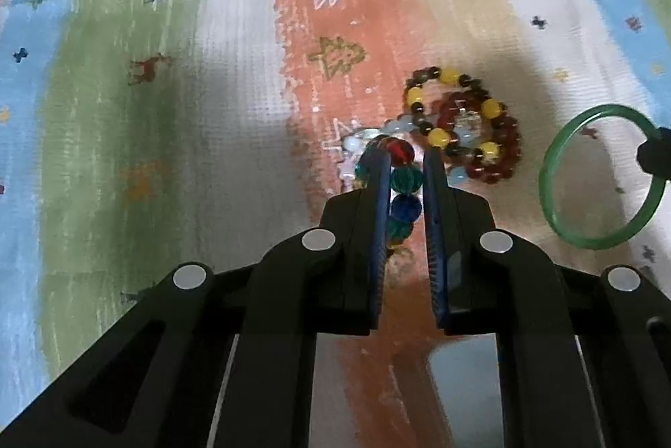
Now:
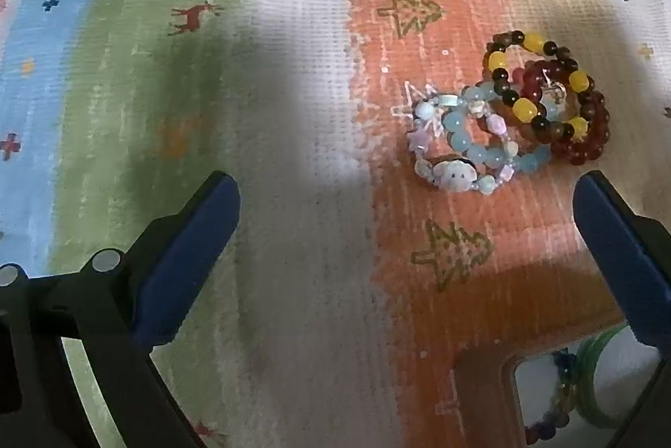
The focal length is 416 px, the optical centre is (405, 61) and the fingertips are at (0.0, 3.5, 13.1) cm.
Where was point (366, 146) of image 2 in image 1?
[302, 177]
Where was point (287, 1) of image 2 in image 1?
[230, 50]
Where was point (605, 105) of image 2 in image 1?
[517, 128]
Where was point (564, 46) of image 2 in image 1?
[477, 78]
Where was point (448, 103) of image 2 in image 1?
[371, 135]
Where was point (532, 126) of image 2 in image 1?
[446, 152]
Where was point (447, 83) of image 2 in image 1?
[371, 118]
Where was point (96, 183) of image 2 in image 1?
[75, 220]
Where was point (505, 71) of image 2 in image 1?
[421, 105]
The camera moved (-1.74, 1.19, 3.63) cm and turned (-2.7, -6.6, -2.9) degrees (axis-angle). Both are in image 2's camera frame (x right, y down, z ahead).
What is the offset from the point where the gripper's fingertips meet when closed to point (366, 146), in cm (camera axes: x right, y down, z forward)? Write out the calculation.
Match in image 1: (302, 177)
Lens distortion: too large to triangulate
Depth by eye ≈ 21.9 cm
Right of the camera = (x - centre x) × depth / focal length = (366 - 405) × 21.9 / 416 = -2.1 cm
Down from the camera = (y - centre y) × depth / focal length = (146 - 61) × 21.9 / 416 = 4.5 cm
From the fingertips = (right, down, depth) - fingertips = (-2.1, 4.5, 21.9) - (0.0, 3.5, 13.1) = (-2.1, 1.0, 8.8) cm
If I closed now, would that point be between the fingertips? no
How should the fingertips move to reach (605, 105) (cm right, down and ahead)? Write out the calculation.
Match in image 1: (517, 128)
Lens distortion: too large to triangulate
Depth by eye ≈ 26.1 cm
Right of the camera ≈ 13.7 cm
Down from the camera ≈ 3.0 cm
From the fingertips = (right, down, depth) - fingertips = (13.7, 3.0, 26.1) - (0.0, 3.5, 13.1) = (13.7, -0.5, 13.0) cm
If I closed now, would that point be between the fingertips? no
